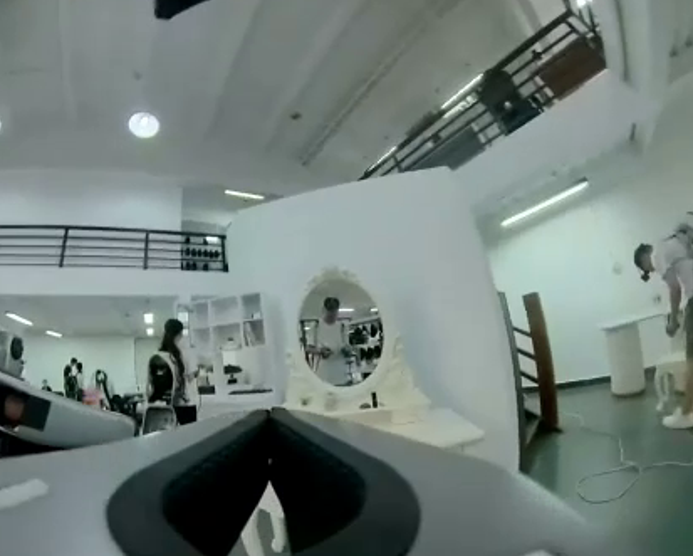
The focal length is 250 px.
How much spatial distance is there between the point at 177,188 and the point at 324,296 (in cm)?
487.7

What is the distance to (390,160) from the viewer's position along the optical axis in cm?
390.4

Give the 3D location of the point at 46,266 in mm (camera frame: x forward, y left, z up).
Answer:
(2223, 4671, 231)

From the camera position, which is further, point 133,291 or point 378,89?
point 378,89

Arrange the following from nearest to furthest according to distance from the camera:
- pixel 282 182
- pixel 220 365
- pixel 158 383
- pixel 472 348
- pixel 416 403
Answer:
1. pixel 416 403
2. pixel 472 348
3. pixel 158 383
4. pixel 220 365
5. pixel 282 182

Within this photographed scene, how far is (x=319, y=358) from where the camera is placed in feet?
4.453

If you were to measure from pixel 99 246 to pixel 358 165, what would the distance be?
19.774ft

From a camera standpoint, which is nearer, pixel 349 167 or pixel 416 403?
pixel 416 403

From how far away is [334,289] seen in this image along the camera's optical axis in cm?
143.6

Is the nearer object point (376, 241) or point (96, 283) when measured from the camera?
point (376, 241)

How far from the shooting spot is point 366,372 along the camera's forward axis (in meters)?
1.320

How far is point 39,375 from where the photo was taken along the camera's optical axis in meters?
2.386

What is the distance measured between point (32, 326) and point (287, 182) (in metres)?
6.594

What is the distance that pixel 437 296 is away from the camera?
4.812 feet

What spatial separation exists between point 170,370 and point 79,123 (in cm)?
497.9

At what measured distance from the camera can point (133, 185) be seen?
3.646 m

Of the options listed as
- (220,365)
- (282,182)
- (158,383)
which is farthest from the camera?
(282,182)

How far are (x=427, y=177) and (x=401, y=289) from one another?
0.709m

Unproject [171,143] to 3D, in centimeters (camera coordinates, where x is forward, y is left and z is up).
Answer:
(391.8, 330.4, 279.0)

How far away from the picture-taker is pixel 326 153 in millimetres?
5734

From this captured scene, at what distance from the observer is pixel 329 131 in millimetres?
5174

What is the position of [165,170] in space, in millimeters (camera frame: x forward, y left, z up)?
(3972, 3471, 2237)

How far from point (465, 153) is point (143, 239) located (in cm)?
522.5
